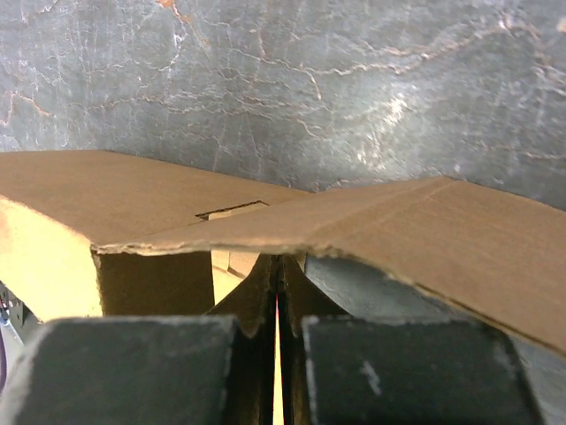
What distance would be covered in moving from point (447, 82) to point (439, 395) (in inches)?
4.06

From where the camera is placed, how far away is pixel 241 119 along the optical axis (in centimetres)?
15.9

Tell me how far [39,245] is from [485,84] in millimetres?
139

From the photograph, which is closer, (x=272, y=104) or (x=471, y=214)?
(x=471, y=214)

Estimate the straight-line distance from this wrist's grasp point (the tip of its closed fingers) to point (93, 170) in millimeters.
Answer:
94

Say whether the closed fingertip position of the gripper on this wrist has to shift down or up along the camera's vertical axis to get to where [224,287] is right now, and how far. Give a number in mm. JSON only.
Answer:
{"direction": "down", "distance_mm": 21}

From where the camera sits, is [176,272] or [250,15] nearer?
[176,272]

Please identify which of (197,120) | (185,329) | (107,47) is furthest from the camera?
(107,47)

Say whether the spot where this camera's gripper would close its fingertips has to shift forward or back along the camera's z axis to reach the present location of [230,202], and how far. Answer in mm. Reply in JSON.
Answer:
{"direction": "back", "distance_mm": 29}

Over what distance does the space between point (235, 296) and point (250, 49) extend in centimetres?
10.9

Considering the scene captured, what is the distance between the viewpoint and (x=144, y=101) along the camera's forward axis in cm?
20.0

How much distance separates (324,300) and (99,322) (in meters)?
0.063

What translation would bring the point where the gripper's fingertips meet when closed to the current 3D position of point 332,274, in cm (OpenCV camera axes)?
(2.3, 0.7, -0.5)

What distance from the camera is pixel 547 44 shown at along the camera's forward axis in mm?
92

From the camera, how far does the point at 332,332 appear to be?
0.109 feet

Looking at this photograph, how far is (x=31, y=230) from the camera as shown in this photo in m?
0.100

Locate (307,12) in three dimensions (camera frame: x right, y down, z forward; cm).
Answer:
(1.0, -7.6, 13.1)

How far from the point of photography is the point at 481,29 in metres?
0.100

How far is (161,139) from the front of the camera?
7.73 inches

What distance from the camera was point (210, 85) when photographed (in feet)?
0.545

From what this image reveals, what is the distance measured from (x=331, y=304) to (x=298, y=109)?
0.276ft

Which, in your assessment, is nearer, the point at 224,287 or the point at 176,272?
the point at 176,272

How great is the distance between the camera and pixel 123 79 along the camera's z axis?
208 millimetres

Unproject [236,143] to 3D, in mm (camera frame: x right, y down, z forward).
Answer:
(-21, -33, 163)

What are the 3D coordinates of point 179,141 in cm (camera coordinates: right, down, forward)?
(-5.5, -3.9, 18.7)

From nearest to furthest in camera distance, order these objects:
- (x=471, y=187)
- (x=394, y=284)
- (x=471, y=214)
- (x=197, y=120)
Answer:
(x=471, y=214) < (x=471, y=187) < (x=394, y=284) < (x=197, y=120)
